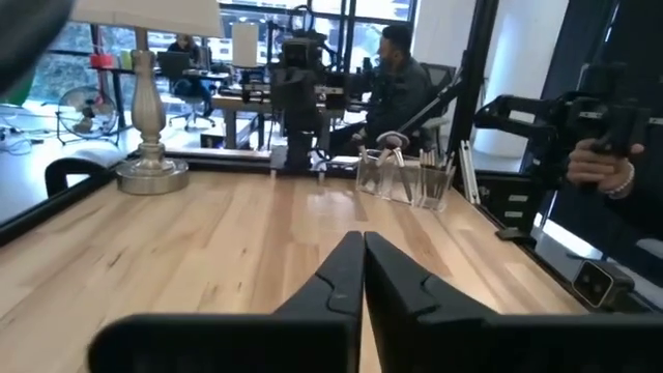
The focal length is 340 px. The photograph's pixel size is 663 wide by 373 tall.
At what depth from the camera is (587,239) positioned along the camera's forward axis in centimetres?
231.6

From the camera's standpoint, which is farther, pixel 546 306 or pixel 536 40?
pixel 536 40

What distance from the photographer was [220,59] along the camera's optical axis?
457.1 cm

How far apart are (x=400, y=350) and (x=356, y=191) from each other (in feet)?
2.142

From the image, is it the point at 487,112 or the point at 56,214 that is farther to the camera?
the point at 487,112

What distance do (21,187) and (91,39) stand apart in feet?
6.194

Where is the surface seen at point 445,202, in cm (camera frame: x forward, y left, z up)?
(69.6, -23.2, -2.6)

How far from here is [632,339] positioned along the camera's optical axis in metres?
0.036

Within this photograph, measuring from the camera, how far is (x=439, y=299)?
63 mm

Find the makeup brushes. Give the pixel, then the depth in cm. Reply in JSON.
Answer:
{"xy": [397, 165], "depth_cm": 66.9}

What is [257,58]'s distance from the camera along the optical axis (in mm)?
2190

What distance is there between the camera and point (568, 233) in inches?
97.62

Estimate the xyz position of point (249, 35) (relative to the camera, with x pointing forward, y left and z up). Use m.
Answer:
(2.141, 0.543, 0.988)

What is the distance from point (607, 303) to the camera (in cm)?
37.7

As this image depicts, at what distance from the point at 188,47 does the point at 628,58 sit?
4.587 meters

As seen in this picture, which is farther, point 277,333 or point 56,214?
point 56,214

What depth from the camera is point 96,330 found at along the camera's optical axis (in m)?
0.315

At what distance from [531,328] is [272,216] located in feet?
1.820
